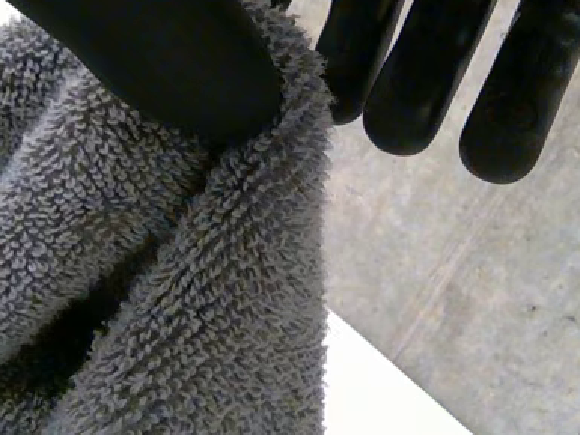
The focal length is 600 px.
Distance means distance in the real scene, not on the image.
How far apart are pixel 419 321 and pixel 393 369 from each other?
64mm

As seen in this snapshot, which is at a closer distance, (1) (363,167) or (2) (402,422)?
(2) (402,422)

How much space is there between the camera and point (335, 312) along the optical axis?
0.764 m

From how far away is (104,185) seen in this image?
0.271 ft

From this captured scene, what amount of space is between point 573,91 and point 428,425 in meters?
0.381

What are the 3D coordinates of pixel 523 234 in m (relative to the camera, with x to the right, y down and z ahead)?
(0.251, 0.018, 0.630)

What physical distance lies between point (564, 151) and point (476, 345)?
0.231 metres

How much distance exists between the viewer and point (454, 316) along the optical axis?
67.5 centimetres

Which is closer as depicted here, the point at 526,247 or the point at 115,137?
the point at 115,137

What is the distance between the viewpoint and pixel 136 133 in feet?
0.269

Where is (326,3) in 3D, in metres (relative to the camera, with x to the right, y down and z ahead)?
(0.049, -0.291, 0.785)

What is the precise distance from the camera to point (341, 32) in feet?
0.455

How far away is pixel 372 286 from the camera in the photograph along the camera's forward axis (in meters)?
0.735

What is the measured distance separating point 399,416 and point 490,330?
137mm

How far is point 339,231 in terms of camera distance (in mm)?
765

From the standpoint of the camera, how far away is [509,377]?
637mm

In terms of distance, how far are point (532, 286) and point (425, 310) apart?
0.413 feet

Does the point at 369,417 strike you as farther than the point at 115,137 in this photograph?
Yes

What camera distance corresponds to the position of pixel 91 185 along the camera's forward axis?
0.271 feet

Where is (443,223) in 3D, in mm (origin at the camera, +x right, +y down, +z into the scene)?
(178, 7, 684)

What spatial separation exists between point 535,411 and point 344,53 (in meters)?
0.593

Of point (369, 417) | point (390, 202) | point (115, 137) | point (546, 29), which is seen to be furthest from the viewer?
point (390, 202)

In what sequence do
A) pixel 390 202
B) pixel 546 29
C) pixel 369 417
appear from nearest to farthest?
1. pixel 546 29
2. pixel 369 417
3. pixel 390 202
